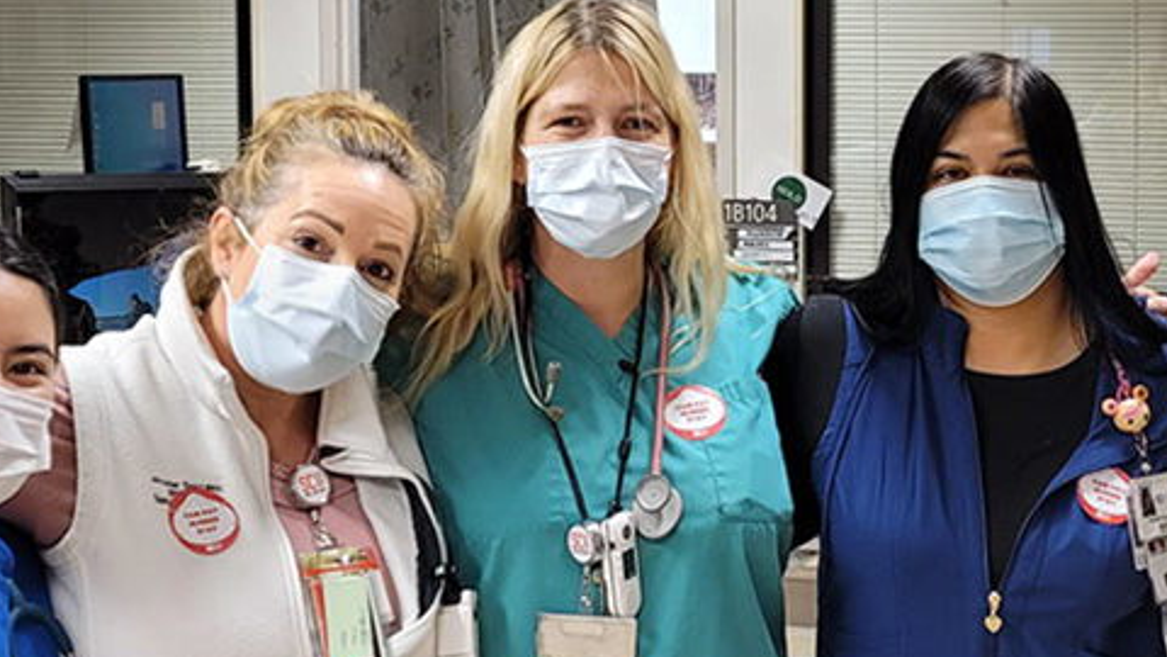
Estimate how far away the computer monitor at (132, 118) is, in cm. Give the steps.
Opposite edges: (77, 124), (186, 124)
Actual size ≈ 27.4 cm
Size in the image = 186 - 77 = 109 px
Focal length ≈ 2080 px
Depth = focal length × actual size / size in the image = 2080 × 27.4 / 109 = 522.9 cm
